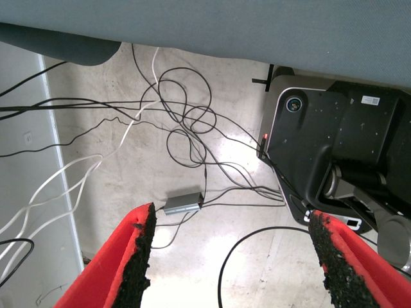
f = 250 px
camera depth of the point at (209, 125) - 4 feet
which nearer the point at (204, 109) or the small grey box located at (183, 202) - the point at (204, 109)
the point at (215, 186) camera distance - 5 feet
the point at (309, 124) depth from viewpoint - 3 feet
